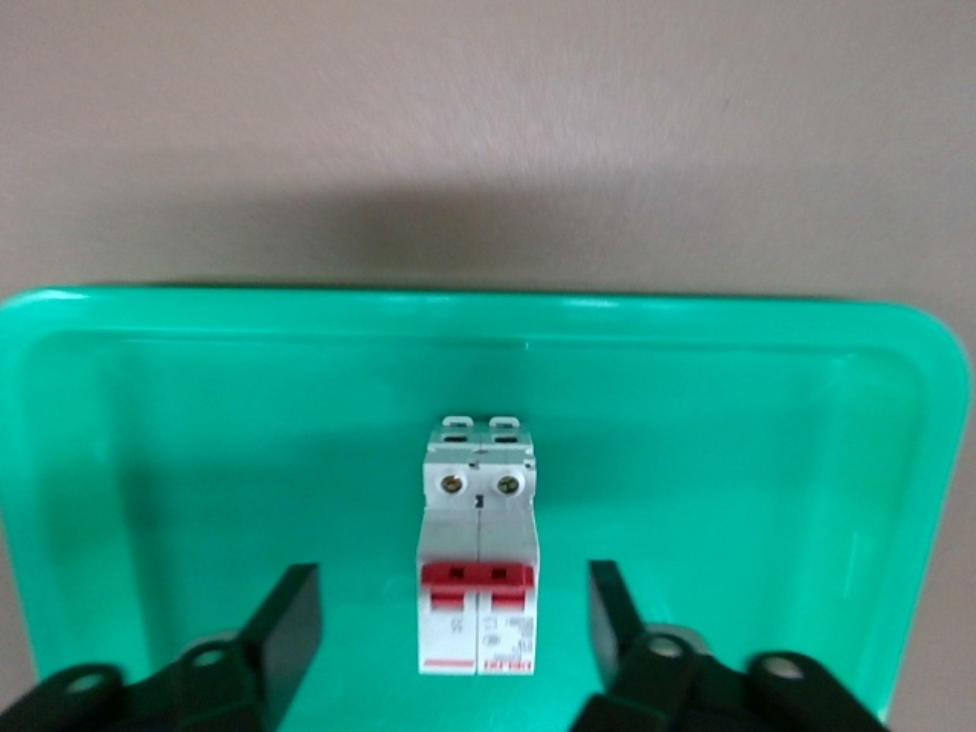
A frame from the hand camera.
The alignment correction needed for the green tray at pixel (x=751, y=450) in the gripper's frame is 11.4 cm right and 1.9 cm up.
Moving straight along its axis, the tool tip reaches the level of the circuit breaker after 1.3 cm.
To point right at the circuit breaker, I need to shift 0.7 cm right and 0.7 cm up.
The photo places the green tray at a depth of 23.2 cm.
